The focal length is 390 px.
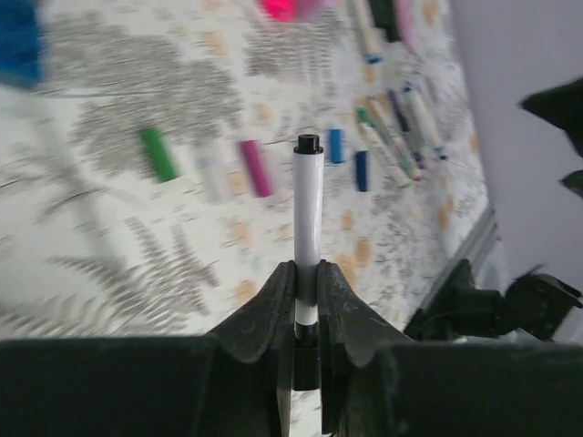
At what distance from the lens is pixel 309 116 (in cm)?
34.4

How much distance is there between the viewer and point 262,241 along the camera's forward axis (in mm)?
290

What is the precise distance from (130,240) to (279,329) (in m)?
0.159

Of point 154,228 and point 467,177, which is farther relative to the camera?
point 467,177

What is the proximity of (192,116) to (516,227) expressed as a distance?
2.312 ft

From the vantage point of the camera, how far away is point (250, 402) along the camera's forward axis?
52mm

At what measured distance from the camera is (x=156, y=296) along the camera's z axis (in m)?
0.227

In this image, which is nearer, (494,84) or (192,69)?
(192,69)

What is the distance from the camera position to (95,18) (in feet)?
0.707

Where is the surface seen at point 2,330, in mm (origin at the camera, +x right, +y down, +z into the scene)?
(-124, 48, 175)

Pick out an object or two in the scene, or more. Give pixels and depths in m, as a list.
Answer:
- white pen (308, 205): 0.129 m

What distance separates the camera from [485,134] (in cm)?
70.8

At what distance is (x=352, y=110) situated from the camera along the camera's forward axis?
1.296ft

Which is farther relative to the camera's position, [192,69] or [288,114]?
[288,114]

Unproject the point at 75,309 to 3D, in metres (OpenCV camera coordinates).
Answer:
(-0.105, 0.045, 0.196)

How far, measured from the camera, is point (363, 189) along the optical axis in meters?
0.388

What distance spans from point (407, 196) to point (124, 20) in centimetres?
35.1

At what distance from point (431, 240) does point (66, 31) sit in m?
0.450
